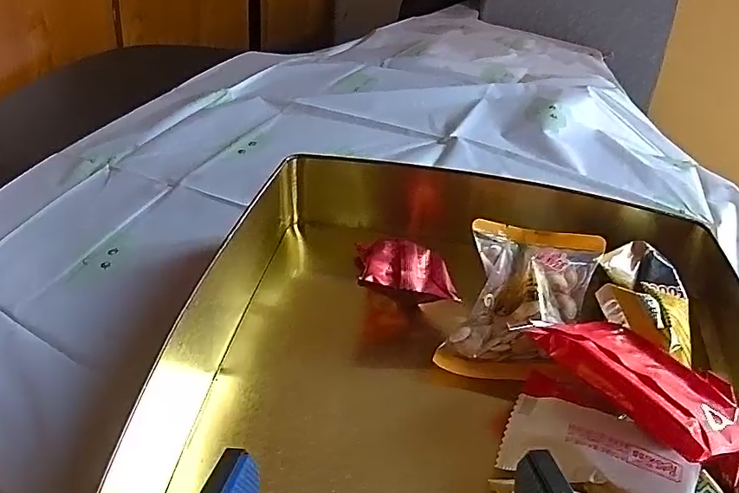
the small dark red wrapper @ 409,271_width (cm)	4.8
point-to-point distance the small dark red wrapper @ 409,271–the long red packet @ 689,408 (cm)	15.6
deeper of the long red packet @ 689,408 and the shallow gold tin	shallow gold tin
